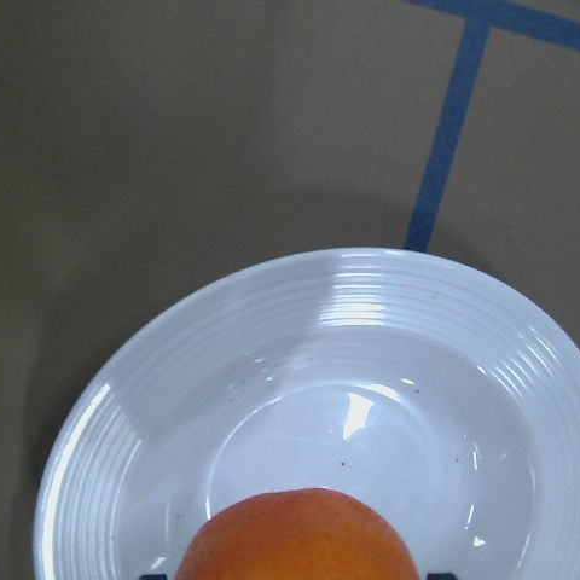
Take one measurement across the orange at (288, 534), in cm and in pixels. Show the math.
True size ≈ 5.6 cm
Opposite edges: (197, 534), (398, 534)
Apparent size = 398 − 197 = 201 px
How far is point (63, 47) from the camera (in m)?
0.198
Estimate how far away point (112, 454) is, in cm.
20.3
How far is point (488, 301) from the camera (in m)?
0.204
